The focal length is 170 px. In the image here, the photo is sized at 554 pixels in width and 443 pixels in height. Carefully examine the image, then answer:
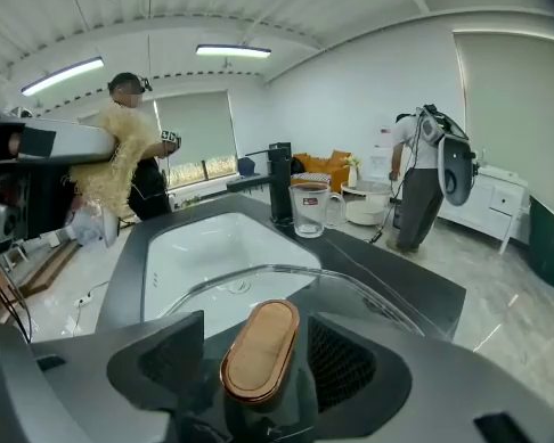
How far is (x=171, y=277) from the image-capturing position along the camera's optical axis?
1.205 feet

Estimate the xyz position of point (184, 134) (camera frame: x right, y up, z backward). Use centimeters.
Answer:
(-208.6, 205.1, -342.6)

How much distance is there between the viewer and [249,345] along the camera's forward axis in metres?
0.09

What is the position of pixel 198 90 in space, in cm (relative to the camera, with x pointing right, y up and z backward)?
(-167.2, 303.8, -317.6)

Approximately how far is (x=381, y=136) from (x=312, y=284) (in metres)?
2.70

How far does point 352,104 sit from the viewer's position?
256.6 centimetres

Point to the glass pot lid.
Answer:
(357, 284)

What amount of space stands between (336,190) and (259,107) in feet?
10.18

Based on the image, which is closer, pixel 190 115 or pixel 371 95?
pixel 371 95

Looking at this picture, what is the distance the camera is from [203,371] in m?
0.12

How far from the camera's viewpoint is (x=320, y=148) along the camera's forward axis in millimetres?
3413

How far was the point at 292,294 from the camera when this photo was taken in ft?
0.72

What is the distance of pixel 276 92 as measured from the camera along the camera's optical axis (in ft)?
12.35

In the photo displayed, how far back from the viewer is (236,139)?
405.6 cm

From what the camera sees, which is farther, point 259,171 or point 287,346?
point 259,171

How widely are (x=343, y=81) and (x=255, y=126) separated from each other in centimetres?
238.1

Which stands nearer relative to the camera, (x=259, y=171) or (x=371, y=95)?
(x=371, y=95)

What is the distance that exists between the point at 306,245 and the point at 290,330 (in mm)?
242
